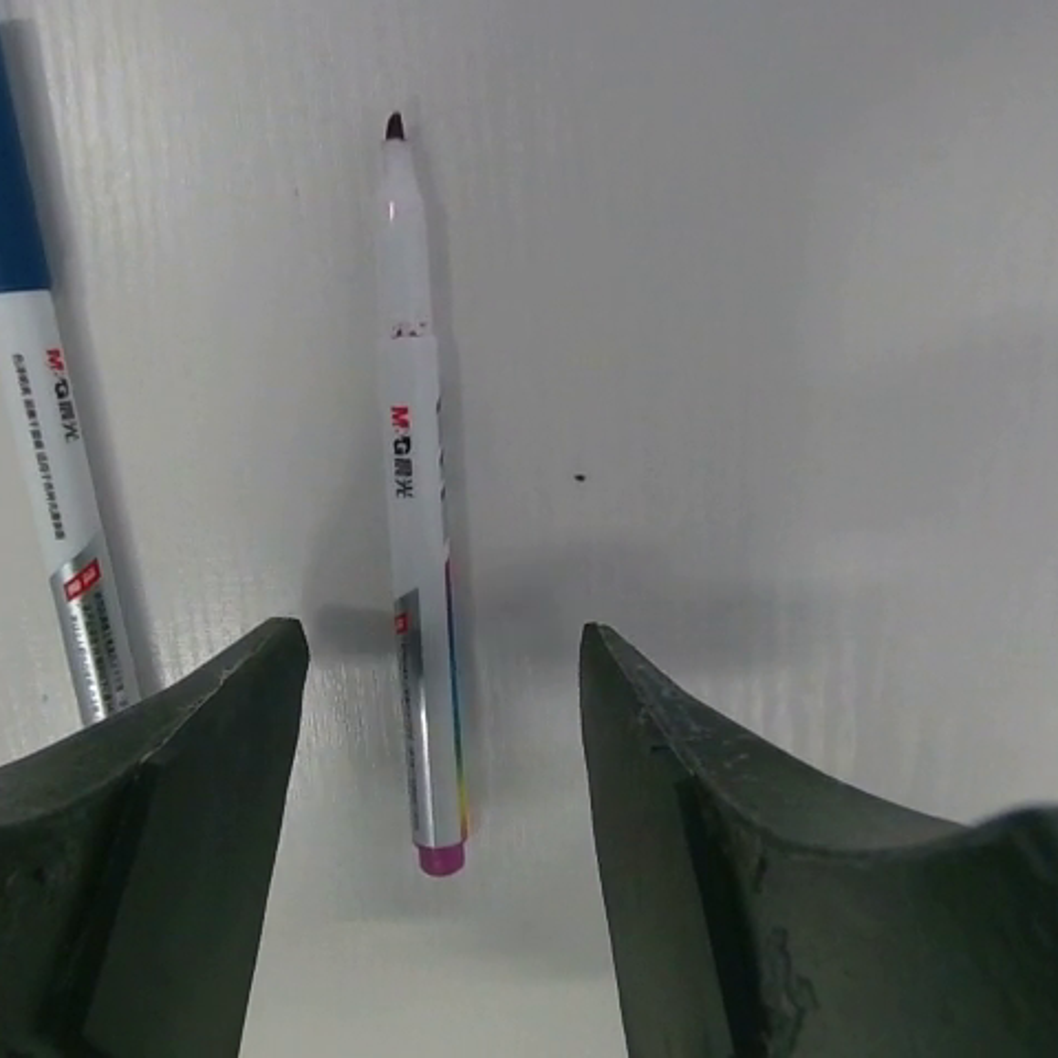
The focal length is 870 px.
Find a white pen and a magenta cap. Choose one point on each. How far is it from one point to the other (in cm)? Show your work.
White pen: pixel (422, 585), depth: about 15.0 cm
Magenta cap: pixel (437, 860), depth: about 16.2 cm
Gap across the image: about 5.3 cm
Depth gap = 16.2 - 15.0 = 1.2 cm
Straight-line distance = sqrt(gap across the image^2 + depth gap^2) = sqrt(5.3^2 + 1.2^2) = 5.4 cm
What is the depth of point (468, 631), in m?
0.158
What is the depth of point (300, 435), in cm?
14.9
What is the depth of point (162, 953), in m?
0.094
